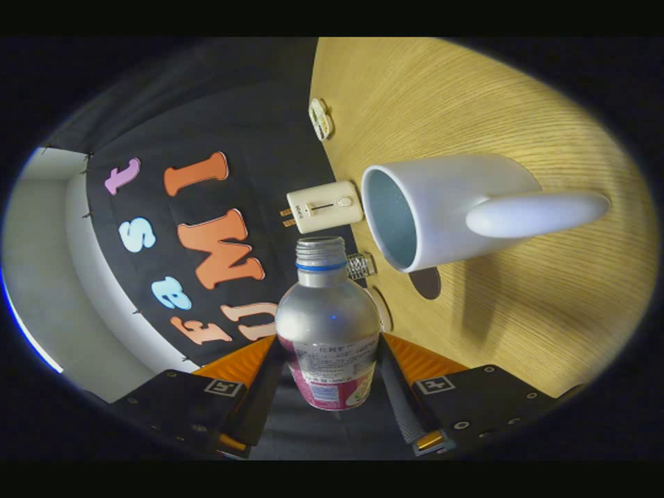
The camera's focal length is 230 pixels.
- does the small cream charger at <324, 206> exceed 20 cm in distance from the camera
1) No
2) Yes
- 2
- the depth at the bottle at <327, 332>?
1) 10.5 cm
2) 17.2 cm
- 1
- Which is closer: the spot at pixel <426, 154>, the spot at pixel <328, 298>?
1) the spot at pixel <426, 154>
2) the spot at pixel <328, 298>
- 2
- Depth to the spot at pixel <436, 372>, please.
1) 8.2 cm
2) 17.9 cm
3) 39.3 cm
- 1
